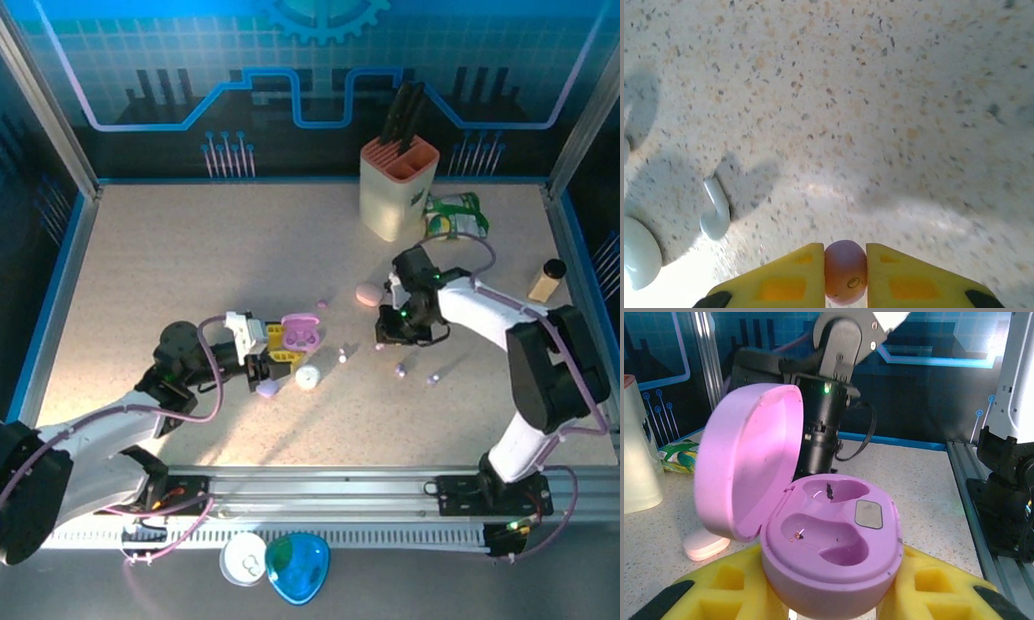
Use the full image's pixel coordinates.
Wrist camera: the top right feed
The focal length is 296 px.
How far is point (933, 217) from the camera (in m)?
0.111
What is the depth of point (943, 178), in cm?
10.6
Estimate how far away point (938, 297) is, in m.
0.063
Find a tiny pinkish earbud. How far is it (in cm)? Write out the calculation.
Pixel: (845, 272)
Edge pixels: (845, 240), (845, 304)
Apparent size = 304 - 240 = 64 px
Actual size: about 1.9 cm
Distance = focal length * actual size / apparent size = 296 * 1.9 / 64 = 8.8 cm
